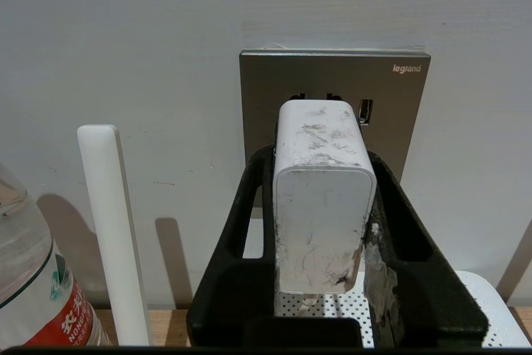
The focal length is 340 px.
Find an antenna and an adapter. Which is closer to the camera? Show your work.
Antenna: at (109, 231), depth ≈ 13.1 cm
Adapter: at (324, 199), depth ≈ 10.0 cm
Compare the depths: 10.0 < 13.1
Closer to the camera: adapter
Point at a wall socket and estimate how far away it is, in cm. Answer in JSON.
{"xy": [333, 79], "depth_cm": 15.1}
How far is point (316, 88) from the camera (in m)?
0.15
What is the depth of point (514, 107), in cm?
17.1
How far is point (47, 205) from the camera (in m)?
0.20
